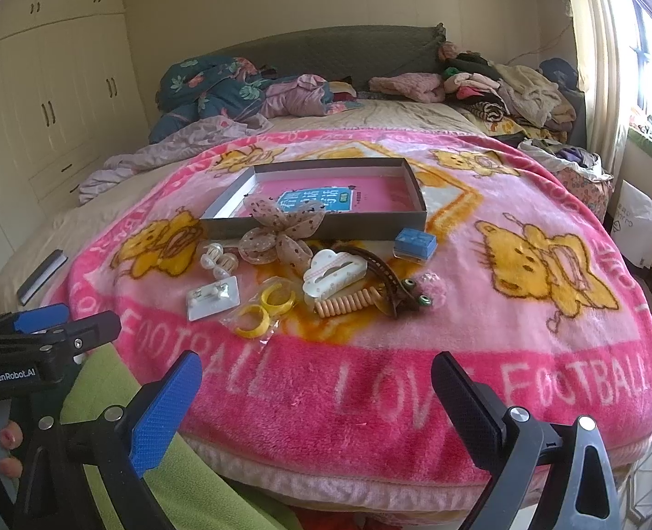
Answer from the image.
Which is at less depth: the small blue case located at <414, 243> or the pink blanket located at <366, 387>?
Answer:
The pink blanket
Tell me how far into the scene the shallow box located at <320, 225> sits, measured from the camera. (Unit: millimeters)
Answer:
~344mm
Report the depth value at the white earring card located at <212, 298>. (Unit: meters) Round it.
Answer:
~0.29m
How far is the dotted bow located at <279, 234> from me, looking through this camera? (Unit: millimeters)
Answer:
~327mm
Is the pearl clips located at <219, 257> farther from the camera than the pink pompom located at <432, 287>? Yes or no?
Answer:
Yes
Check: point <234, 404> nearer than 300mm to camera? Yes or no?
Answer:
Yes
